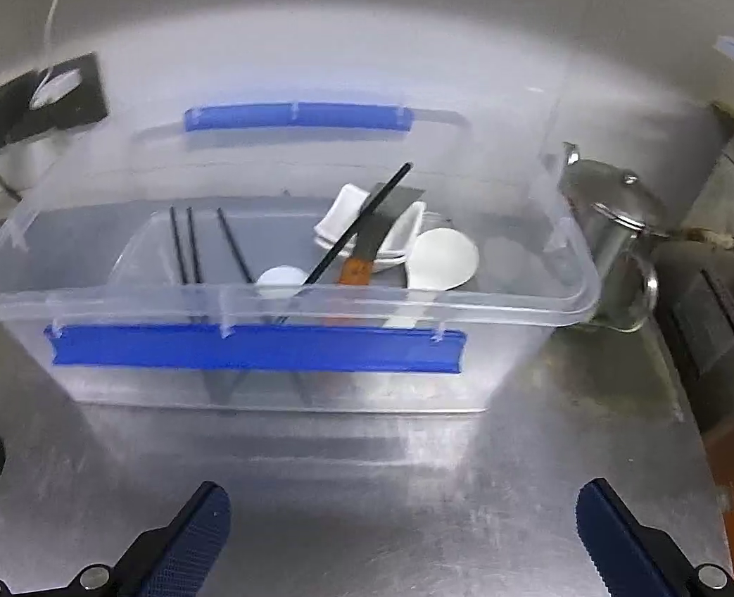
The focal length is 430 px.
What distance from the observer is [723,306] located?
0.356 m

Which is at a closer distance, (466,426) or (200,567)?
(200,567)

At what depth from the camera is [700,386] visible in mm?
388

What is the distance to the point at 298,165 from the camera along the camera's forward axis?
48.1 cm

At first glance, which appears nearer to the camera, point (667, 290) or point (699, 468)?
point (699, 468)

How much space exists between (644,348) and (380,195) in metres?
0.319

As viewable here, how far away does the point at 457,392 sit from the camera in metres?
0.292

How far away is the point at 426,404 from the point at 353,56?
336 millimetres

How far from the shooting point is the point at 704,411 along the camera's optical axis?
1.238 ft

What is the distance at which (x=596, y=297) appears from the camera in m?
0.227

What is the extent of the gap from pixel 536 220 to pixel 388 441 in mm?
203

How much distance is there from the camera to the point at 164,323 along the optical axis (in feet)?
0.676

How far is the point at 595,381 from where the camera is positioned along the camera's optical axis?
0.359 meters

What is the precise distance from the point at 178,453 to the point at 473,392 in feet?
0.733

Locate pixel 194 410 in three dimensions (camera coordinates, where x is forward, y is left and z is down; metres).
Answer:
(0.311, 0.137, 0.083)

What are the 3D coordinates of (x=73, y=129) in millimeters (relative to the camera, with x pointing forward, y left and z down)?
(421, 367, -227)

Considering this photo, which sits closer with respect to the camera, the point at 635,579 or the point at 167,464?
the point at 635,579

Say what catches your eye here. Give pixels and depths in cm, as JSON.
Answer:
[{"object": "steel kettle", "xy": [611, 231], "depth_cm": 32.1}]
